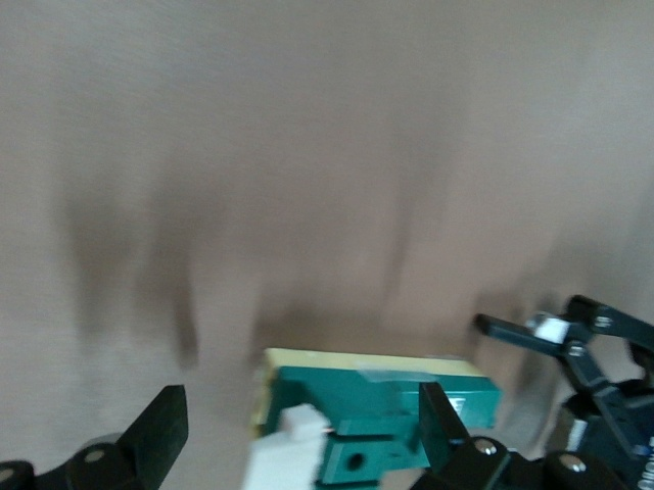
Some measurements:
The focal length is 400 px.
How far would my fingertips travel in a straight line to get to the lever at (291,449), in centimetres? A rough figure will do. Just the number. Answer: 3
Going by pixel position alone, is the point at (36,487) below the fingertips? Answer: yes
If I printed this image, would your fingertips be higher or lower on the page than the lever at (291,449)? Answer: higher
